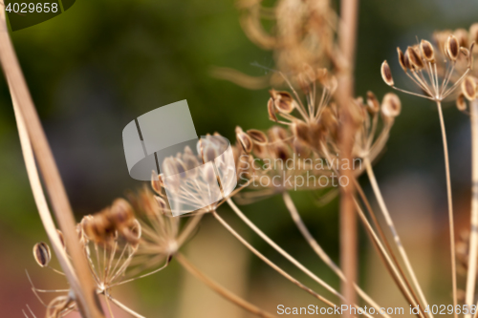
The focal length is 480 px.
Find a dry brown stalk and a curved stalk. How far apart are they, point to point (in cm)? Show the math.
Dry brown stalk: at (270, 262), depth ≈ 8.3 cm
Curved stalk: at (394, 230), depth ≈ 8.9 cm
Difference in the image plane ≈ 2.4 cm
Depth difference = 8.9 − 8.3 = 0.6 cm
Straight-line distance = √(difference in the image plane² + depth difference²) = √(2.4² + 0.6²) = 2.5 cm
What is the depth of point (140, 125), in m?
0.087
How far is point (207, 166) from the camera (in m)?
0.089
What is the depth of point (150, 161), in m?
0.088
